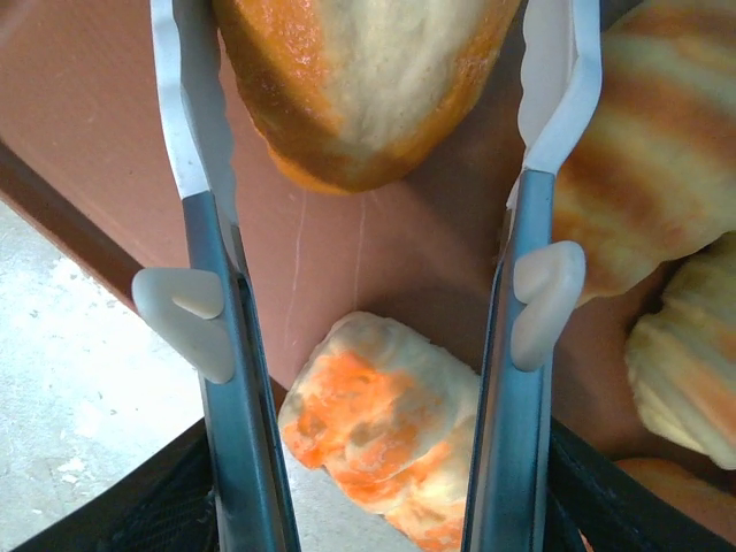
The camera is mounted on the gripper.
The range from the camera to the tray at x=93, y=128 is 15.9 centimetres.
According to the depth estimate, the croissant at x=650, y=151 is 12.7 centimetres from the camera.
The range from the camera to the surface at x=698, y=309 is 15.5 centimetres.
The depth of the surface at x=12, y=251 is 16.7 centimetres.
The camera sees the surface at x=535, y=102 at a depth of 9.9 centimetres.
